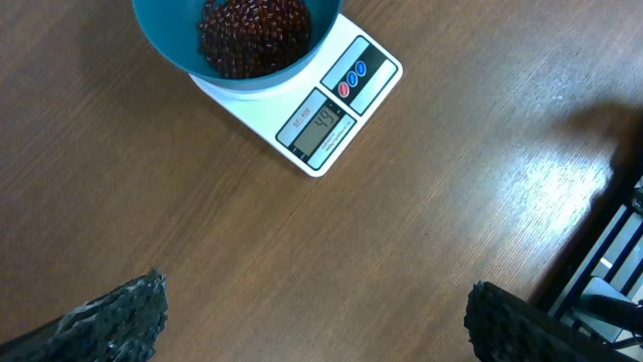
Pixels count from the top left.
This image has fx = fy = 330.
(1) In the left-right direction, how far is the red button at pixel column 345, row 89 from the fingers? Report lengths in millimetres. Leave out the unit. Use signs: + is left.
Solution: -24
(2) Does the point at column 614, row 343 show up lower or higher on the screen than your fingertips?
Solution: Lower
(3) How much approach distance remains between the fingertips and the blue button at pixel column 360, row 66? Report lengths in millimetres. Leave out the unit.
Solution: 285
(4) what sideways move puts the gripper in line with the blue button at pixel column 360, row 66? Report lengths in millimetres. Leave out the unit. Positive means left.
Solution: -40
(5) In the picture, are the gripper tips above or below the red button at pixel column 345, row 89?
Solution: Below
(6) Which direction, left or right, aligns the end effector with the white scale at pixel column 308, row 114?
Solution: left
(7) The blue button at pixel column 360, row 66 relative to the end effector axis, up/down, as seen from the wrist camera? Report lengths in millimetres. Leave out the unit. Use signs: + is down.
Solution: -30
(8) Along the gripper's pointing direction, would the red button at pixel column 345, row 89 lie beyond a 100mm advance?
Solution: Yes
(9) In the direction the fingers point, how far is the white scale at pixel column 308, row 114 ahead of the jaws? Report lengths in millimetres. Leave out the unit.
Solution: 256
